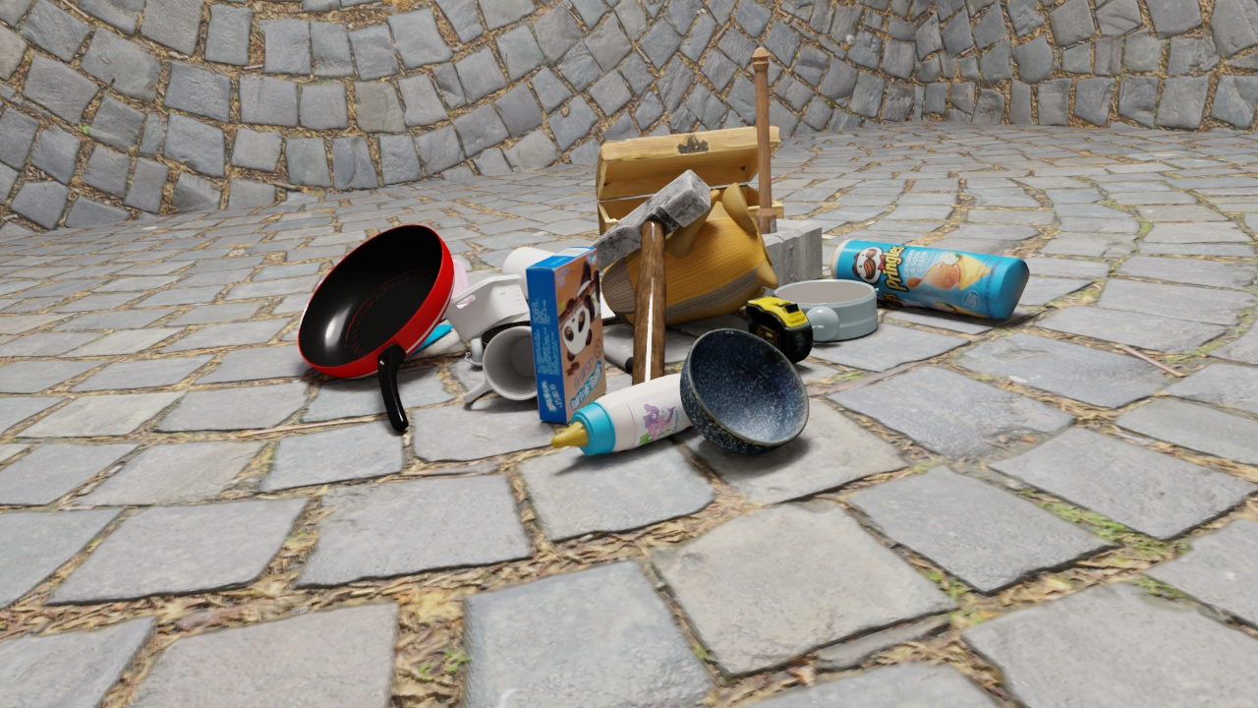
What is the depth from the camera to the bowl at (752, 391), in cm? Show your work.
Edge pixels: (679, 392), (807, 392)
Actual size parallel to the image plane ≈ 10.7 cm
Size in the image = 807 − 679 = 128 px
Focal length ≈ 900 px
Depth = focal length × actual size ÷ size in the image = 900 × 10.7 ÷ 128 = 75.2 cm
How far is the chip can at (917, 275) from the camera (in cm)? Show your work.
Edge pixels: (831, 265), (1023, 291)
Actual size parallel to the image plane ≈ 23.5 cm
Size in the image = √((1023 − 831)² + (291 − 265)²) = 194 px
Depth = focal length × actual size ÷ size in the image = 900 × 23.5 ÷ 194 = 109.0 cm
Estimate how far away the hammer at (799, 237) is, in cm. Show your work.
Edge pixels: (753, 52), (821, 276)
Actual size parallel to the image plane ≈ 31.1 cm
Size in the image = √((821 − 753)² + (276 − 52)²) = 234 px
Depth = focal length × actual size ÷ size in the image = 900 × 31.1 ÷ 234 = 119.6 cm
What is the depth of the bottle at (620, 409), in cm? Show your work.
Edge pixels: (551, 445), (681, 399)
Actual size parallel to the image plane ≈ 11.8 cm
Size in the image = √((681 − 551)² + (445 − 399)²) = 138 px
Depth = focal length × actual size ÷ size in the image = 900 × 11.8 ÷ 138 = 77.0 cm
